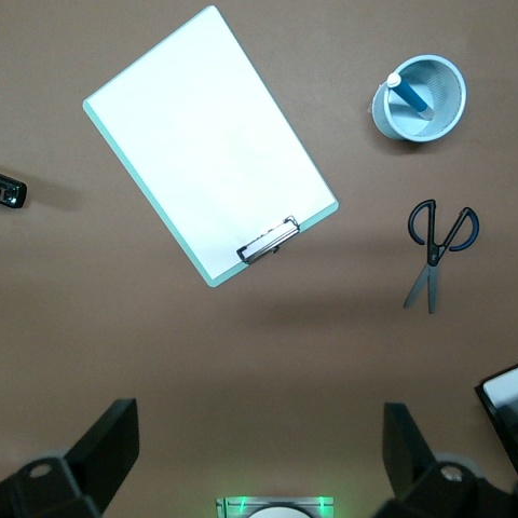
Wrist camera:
Where in the image do you see a blue marker, and how far from the camera (in centimeters)? It may not be in the frame, in which case answer 'NOT_FOUND'. <410, 95>, 47.3 centimetres
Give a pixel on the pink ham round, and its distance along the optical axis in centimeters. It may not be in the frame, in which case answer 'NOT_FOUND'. NOT_FOUND
